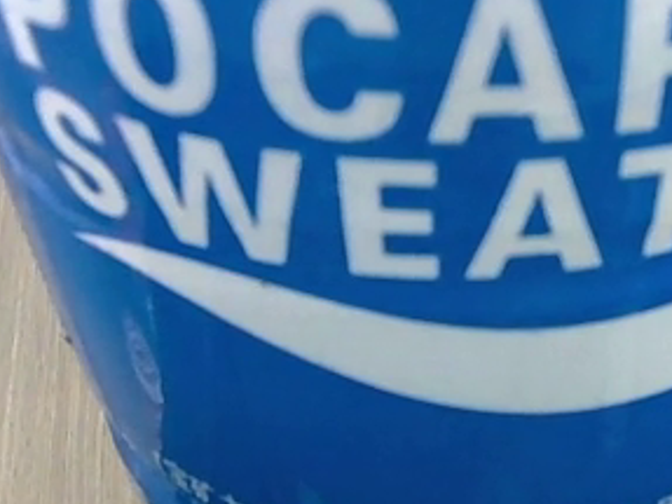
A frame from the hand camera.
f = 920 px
What's the depth to the spot at pixel <176, 106>, in mm? Reply in plain English.
Seen from the camera, the spot at pixel <176, 106> lies at a depth of 51 millimetres.
I'd like to know the distance between the spot at pixel <638, 162> and the spot at pixel <211, 270>. (Unit: mm) Reply in plain English.
In the real scene, the spot at pixel <638, 162> and the spot at pixel <211, 270> are separated by 26 millimetres, point to point.
Range to the spot at pixel <282, 430>, in mm? Reply in plain English.
The camera is separated from the spot at pixel <282, 430> by 62 millimetres.
Judging from the image, how far is the spot at pixel <174, 237> from the spot at pixel <176, 106>, in mm? Reply in plain English.
The spot at pixel <174, 237> and the spot at pixel <176, 106> sit about 9 millimetres from each other.
